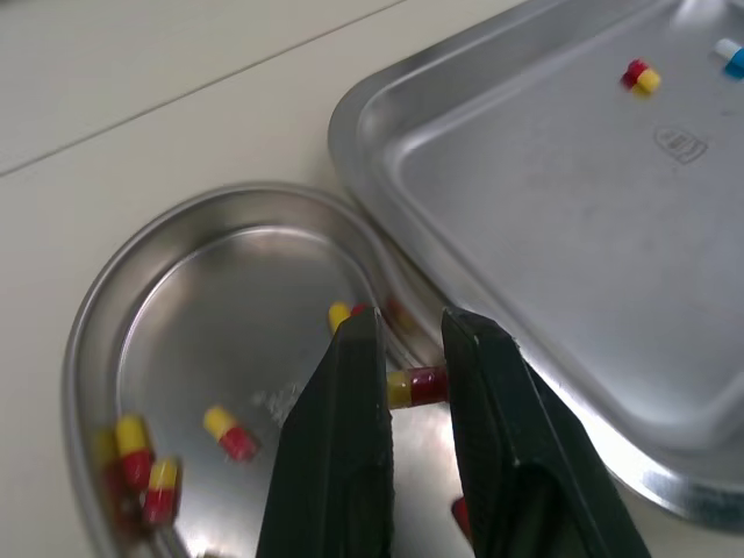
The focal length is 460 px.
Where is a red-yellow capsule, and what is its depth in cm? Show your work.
Position in the image: (221, 423)
Edges: (208, 409), (251, 458)
Size in pixels = √((251 - 208)² + (458 - 409)²) = 65 px
Physical size ≈ 2.0 cm
Depth = focal length × physical size / size in pixels = 460 × 2.0 / 65 = 14.2 cm
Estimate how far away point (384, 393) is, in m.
0.068
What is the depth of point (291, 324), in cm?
15.4
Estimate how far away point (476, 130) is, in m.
0.206
